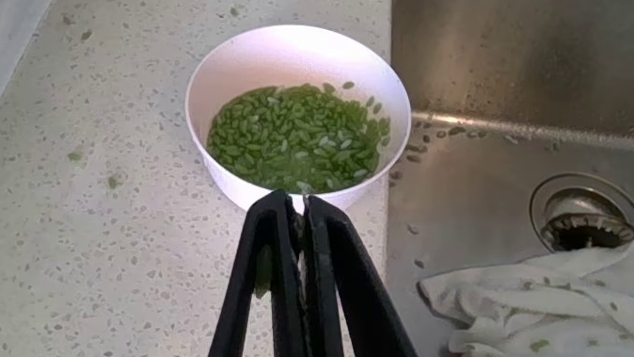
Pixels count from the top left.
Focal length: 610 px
camera depth of the surface at (387,122): 364 millimetres.
camera depth of the surface at (35,201): 351 millimetres.
camera depth of the surface at (289,59): 388 millimetres.
camera depth of the surface at (66,356): 300 millimetres.
camera depth of the surface at (179,242): 346 millimetres.
camera depth of the surface at (158,81): 412 millimetres.
